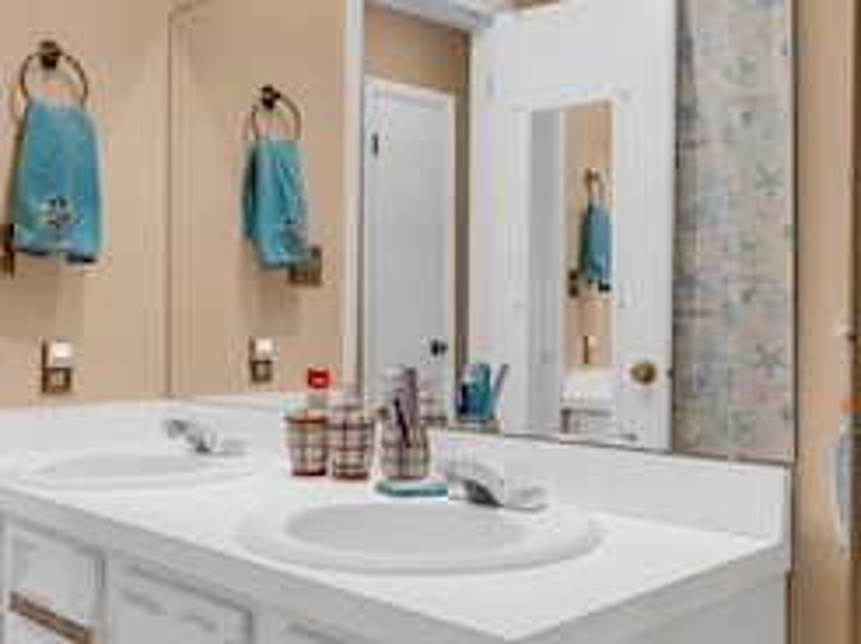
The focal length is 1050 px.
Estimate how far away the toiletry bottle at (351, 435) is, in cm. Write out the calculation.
Opposite edges: (352, 391), (349, 481)
Physical size ≈ 16.9 cm
Apparent size = √((352 − 349)² + (481 − 391)²) = 90 px
Distance from the camera = focal length × physical size / apparent size = 1050 × 16.9 / 90 = 197.2 cm
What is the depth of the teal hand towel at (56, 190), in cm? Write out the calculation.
Opposite edges: (71, 101), (71, 262)
Physical size ≈ 36.3 cm
Apparent size = 262 − 101 = 161 px
Distance from the camera = focal length × physical size / apparent size = 1050 × 36.3 / 161 = 236.7 cm
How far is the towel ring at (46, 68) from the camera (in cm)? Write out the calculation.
Opposite edges: (54, 40), (20, 118)
Physical size ≈ 19.9 cm
Apparent size = √((54 − 20)² + (118 − 40)²) = 85 px
Distance from the camera = focal length × physical size / apparent size = 1050 × 19.9 / 85 = 245.8 cm
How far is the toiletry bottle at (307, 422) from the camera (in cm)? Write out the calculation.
Opposite edges: (309, 368), (304, 478)
Physical size ≈ 20.7 cm
Apparent size = √((309 − 304)² + (478 − 368)²) = 110 px
Distance from the camera = focal length × physical size / apparent size = 1050 × 20.7 / 110 = 197.6 cm
